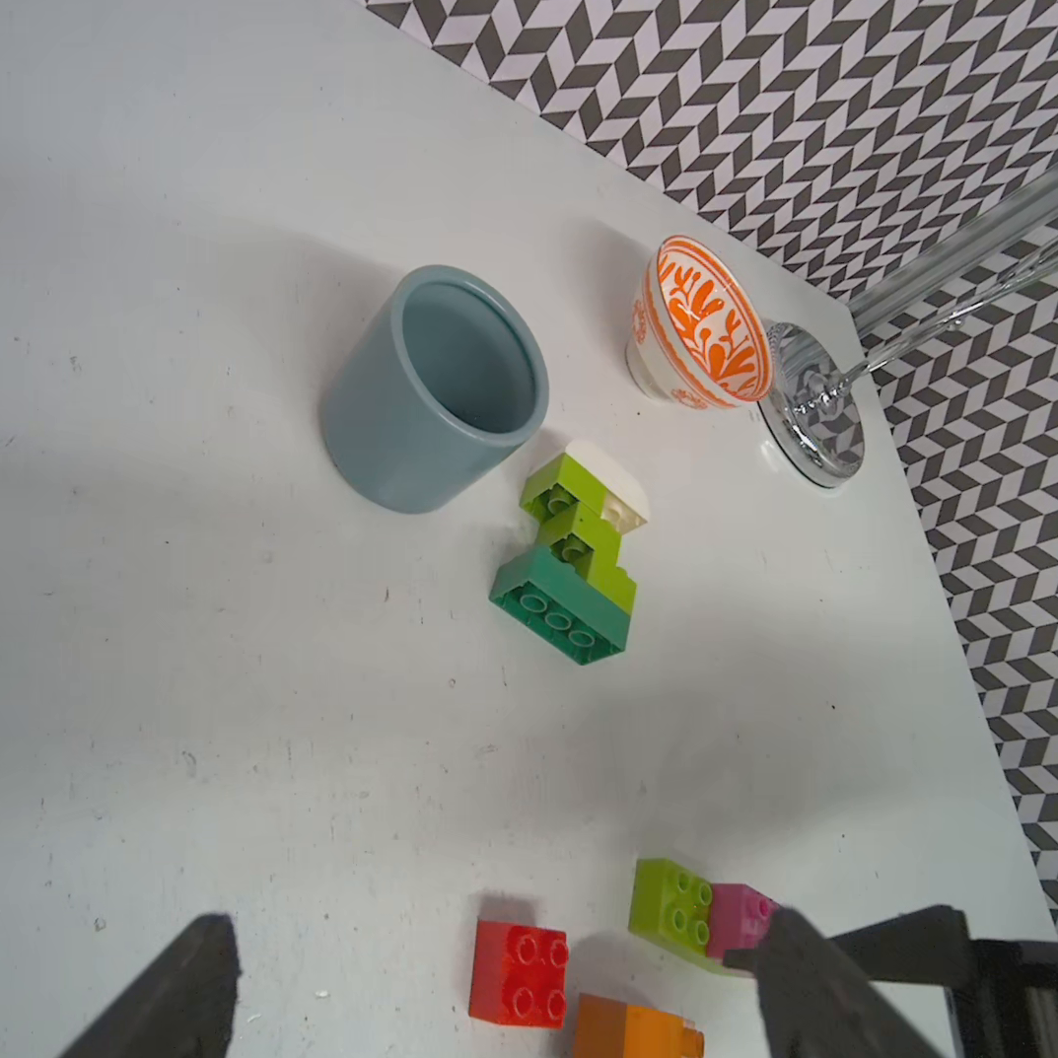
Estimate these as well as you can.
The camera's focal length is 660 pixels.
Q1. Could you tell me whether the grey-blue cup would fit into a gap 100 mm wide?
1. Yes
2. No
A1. 1

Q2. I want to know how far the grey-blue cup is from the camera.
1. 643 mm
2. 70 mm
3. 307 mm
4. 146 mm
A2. 3

